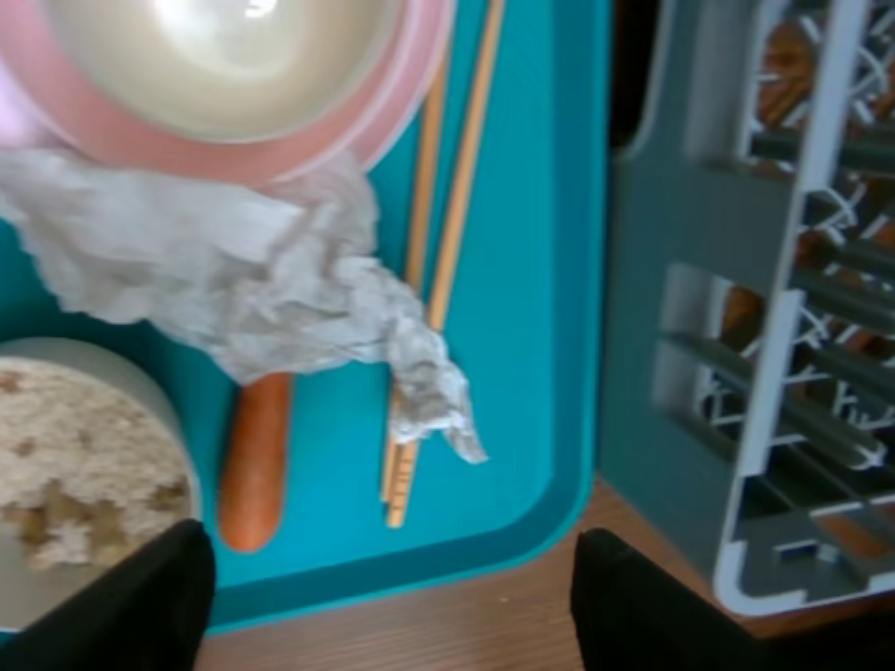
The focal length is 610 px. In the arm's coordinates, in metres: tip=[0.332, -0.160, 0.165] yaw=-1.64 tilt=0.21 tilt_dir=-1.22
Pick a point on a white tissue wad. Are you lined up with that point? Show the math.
White tissue wad: at (237, 263)
Where the gripper would land: (324, 303)
Offset right in the picture ≈ -0.027 m
Offset up in the picture ≈ 0.018 m
Picture right, in the arm's axes = (cos(yaw), sin(yaw)) = (cos(-1.64), sin(-1.64)) = (-0.069, -0.998)
Picture up, in the arm's axes = (-sin(yaw), cos(yaw)) = (0.998, -0.069)
Move = offset right * picture right + offset up * picture up = -0.027 * (-0.069, -0.998) + 0.018 * (0.998, -0.069) = (0.020, 0.026) m
Target = tip + move = (0.332, -0.160) + (0.020, 0.026) = (0.352, -0.134) m
Distance to move = sqrt(0.020^2 + 0.026^2) = 0.033 m
Lined up (within 0.02 m)? 0.033 >= 0.02, so no
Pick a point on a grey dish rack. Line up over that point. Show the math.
Grey dish rack: at (797, 412)
Where the gripper would land: (324, 303)
Offset right in the picture ≈ 0.192 m
Offset up in the picture ≈ -0.052 m
Picture right, in the arm's axes = (cos(yaw), sin(yaw)) = (cos(-1.64), sin(-1.64)) = (-0.069, -0.998)
Picture up, in the arm's axes = (-sin(yaw), cos(yaw)) = (0.998, -0.069)
Move = offset right * picture right + offset up * picture up = 0.192 * (-0.069, -0.998) + (-0.052) * (0.998, -0.069) = (-0.065, -0.188) m
Target = tip + move = (0.332, -0.160) + (-0.065, -0.188) = (0.267, -0.348) m
Distance to move = sqrt((-0.065)^2 + (-0.188)^2) = 0.199 m
Lined up before moving (within 0.02 m)? 0.199 >= 0.02, so no
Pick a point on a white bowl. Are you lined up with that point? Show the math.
White bowl: at (230, 71)
Where the gripper would land: (324, 303)
Offset right in the picture ≈ -0.027 m
Offset up in the picture ≈ 0.076 m
Picture right, in the arm's axes = (cos(yaw), sin(yaw)) = (cos(-1.64), sin(-1.64)) = (-0.069, -0.998)
Picture up, in the arm's axes = (-sin(yaw), cos(yaw)) = (0.998, -0.069)
Move = offset right * picture right + offset up * picture up = -0.027 * (-0.069, -0.998) + 0.076 * (0.998, -0.069) = (0.078, 0.022) m
Target = tip + move = (0.332, -0.160) + (0.078, 0.022) = (0.410, -0.138) m
Distance to move = sqrt(0.078^2 + 0.022^2) = 0.081 m
Lined up (within 0.02 m)? 0.081 >= 0.02, so no
